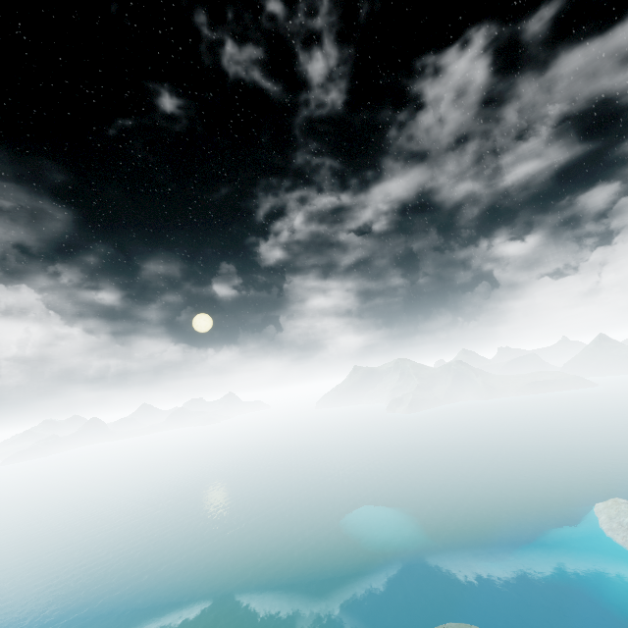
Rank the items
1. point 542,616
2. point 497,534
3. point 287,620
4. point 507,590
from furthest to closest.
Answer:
1. point 497,534
2. point 287,620
3. point 507,590
4. point 542,616

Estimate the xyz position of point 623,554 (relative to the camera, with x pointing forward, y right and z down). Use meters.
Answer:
(54.34, 53.58, 41.69)

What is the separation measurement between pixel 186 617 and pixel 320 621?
93.3 feet

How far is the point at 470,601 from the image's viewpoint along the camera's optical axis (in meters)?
57.8

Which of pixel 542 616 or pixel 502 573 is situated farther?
pixel 502 573

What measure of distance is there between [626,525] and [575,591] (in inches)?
665

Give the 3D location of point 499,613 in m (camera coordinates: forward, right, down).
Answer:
(54.38, 32.20, 51.91)

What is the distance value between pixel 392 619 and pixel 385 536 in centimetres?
1828

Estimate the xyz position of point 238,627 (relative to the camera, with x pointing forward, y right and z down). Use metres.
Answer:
(63.03, -15.07, 62.93)

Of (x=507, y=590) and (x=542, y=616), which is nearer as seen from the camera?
(x=542, y=616)

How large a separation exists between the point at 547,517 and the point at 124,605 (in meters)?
104

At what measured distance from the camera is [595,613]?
48938 mm

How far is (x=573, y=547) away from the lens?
199 ft

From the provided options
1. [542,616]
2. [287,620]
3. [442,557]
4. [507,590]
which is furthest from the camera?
[442,557]

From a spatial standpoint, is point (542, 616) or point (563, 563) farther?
point (563, 563)

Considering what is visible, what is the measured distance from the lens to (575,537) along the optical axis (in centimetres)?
6278

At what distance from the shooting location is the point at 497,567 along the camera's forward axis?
202 feet

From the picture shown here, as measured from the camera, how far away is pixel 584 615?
1950 inches

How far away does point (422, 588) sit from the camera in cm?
6512

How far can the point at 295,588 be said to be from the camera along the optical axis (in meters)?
72.4

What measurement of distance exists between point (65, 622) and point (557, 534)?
109144 mm

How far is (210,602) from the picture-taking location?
6969 centimetres

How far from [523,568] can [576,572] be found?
830cm
